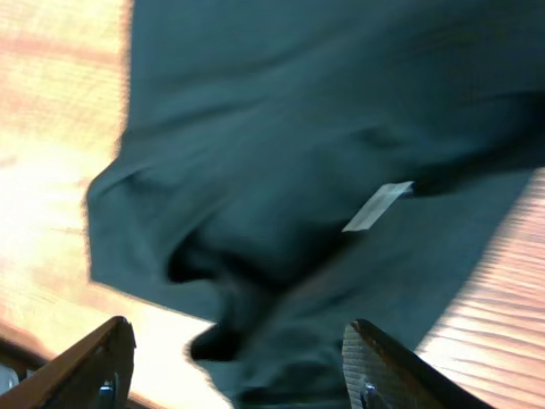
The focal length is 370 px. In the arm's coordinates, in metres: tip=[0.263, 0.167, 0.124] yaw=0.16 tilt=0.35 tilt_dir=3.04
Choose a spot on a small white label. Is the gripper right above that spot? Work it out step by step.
Small white label: pixel (391, 191)
Where the gripper would land: (315, 191)
Offset right in the picture: about 0.040 m
Offset up in the picture: about 0.005 m
Picture right, in the arm's axes = (cos(yaw), sin(yaw)) = (cos(0.16), sin(0.16)) = (0.987, 0.159)
Picture up, in the arm's axes = (-sin(yaw), cos(yaw)) = (-0.159, 0.987)
Move = offset right * picture right + offset up * picture up = 0.040 * (0.987, 0.159) + 0.005 * (-0.159, 0.987) = (0.039, 0.011) m
Goal = tip + move = (0.263, 0.167) + (0.039, 0.011) = (0.302, 0.178) m
Length of the move = sqrt(0.039^2 + 0.011^2) = 0.041 m
Lined up (within 0.02 m)? 0.041 >= 0.02, so no
